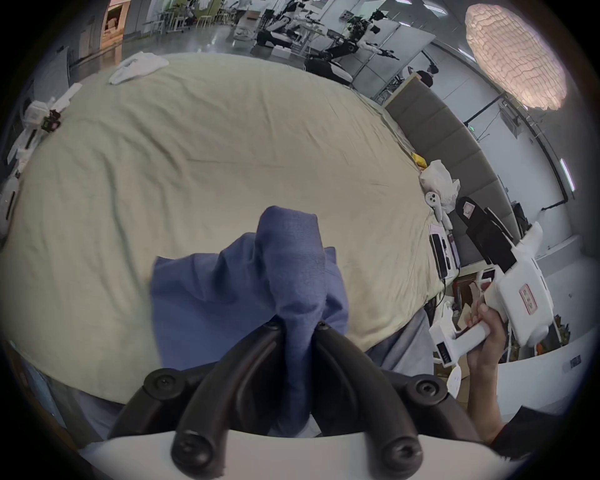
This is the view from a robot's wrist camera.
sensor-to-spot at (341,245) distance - 31.2 cm
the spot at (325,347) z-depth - 7.3 cm
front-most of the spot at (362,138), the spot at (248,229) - the spot at (248,229)
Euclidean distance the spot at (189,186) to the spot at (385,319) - 41.8 cm
